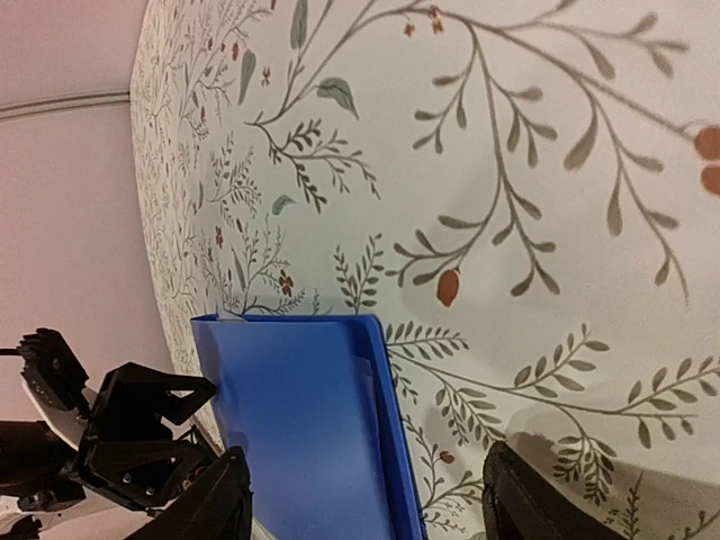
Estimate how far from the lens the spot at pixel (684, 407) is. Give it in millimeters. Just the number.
56
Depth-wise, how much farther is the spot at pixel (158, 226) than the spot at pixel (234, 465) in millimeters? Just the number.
434
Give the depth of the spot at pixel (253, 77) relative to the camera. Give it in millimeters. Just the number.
176
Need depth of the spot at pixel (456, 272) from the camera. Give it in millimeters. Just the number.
101
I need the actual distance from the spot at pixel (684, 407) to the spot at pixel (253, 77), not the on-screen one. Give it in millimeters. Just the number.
213
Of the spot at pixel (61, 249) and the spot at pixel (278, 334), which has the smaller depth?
spot at pixel (278, 334)
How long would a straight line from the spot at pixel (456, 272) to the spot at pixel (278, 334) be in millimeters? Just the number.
100
